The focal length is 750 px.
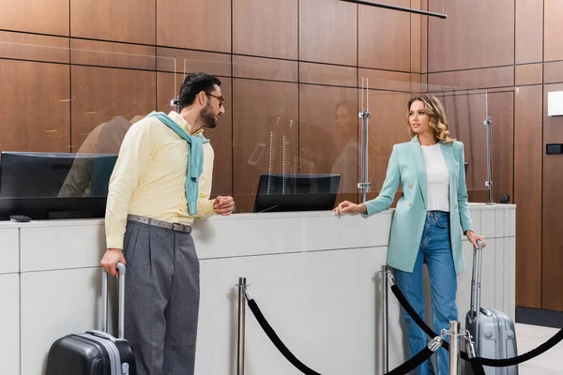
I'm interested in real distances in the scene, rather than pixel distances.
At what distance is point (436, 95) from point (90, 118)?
268 centimetres

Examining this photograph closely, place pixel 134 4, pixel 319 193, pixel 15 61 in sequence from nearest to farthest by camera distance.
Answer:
1. pixel 15 61
2. pixel 319 193
3. pixel 134 4

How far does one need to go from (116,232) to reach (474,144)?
3399 millimetres

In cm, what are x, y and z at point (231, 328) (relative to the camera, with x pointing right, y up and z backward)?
(-24, -68, -359)

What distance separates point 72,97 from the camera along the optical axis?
373cm

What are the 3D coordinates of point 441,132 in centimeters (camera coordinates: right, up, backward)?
(89, 31, -418)

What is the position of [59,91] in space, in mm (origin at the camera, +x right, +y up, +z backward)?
(-1073, 465, -3623)

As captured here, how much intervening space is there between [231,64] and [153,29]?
89.0 inches

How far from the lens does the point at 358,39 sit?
305 inches

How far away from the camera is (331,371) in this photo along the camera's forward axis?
159 inches

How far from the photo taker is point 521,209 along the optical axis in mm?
7246

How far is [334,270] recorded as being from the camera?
4.06 meters

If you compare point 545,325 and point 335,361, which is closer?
point 335,361

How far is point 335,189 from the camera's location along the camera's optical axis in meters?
4.42

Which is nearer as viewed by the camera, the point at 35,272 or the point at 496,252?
the point at 35,272

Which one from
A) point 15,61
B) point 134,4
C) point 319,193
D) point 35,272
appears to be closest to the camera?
point 35,272

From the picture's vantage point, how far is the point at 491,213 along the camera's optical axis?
195 inches

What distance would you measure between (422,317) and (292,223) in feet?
3.36

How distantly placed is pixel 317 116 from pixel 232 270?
132 centimetres

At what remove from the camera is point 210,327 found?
138 inches

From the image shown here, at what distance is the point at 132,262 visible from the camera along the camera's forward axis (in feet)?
9.75

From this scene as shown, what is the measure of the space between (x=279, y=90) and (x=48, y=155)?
1653mm

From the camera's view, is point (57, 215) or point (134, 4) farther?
point (134, 4)
